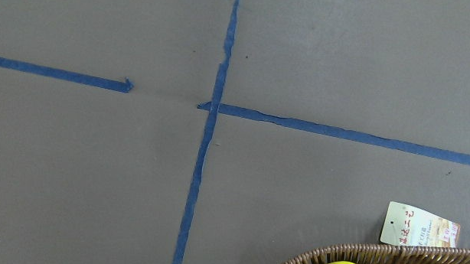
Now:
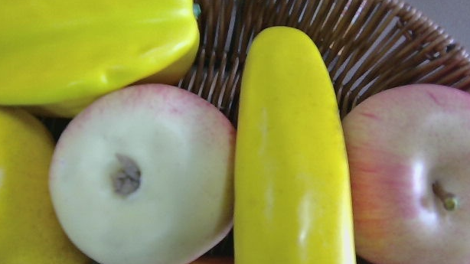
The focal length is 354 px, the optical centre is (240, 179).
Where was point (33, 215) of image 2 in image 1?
out of view
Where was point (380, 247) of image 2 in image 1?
out of view
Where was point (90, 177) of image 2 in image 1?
out of view
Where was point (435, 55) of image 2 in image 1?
out of view
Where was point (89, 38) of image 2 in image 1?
out of view
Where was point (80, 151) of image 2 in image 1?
out of view
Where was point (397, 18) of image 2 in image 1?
out of view
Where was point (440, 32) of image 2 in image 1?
out of view
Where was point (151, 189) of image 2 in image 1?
out of view
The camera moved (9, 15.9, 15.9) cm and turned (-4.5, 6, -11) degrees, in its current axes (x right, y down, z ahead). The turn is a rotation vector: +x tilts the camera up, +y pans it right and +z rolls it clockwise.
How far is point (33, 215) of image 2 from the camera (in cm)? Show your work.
Match in image 1: out of view, so can't triangulate
Estimated depth: about 14.1 cm
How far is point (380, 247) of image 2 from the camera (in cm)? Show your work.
Match in image 1: out of view, so can't triangulate
Estimated depth: about 13.6 cm
